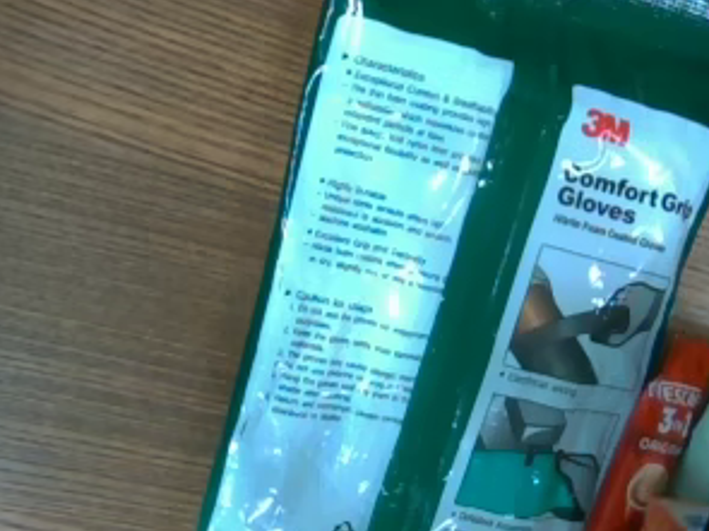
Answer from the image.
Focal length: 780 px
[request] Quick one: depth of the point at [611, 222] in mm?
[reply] 240 millimeters
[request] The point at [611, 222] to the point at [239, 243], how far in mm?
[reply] 113 millimeters
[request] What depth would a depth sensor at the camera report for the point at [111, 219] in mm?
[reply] 228 millimeters
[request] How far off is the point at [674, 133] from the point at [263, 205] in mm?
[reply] 126 millimeters
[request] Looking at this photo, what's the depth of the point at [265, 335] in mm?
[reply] 228 millimeters
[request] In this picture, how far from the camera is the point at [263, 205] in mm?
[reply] 236 millimeters
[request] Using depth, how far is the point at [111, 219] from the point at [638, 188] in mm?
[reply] 158 millimeters
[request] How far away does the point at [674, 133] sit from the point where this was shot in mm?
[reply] 242 millimeters
